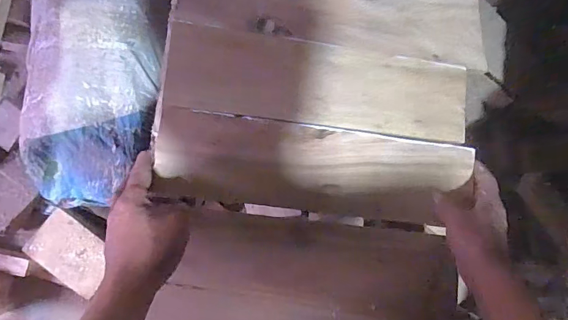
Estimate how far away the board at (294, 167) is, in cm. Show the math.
Opposite edges: (154, 141), (466, 182)
Physical size: about 39.7 cm
Size in pixels = sqrt((466 - 154)^2 + (182 - 141)^2) = 315 px
Focal length: about 400 px
Distance = focal length * physical size / size in pixels = 400 * 39.7 / 315 = 50.4 cm
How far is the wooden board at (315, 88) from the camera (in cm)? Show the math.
Opposite edges: (166, 63), (465, 102)
Physical size: about 38.4 cm
Size in pixels = sqrt((465 - 166)^2 + (102 - 63)^2) = 302 px
Distance = focal length * physical size / size in pixels = 400 * 38.4 / 302 = 50.9 cm
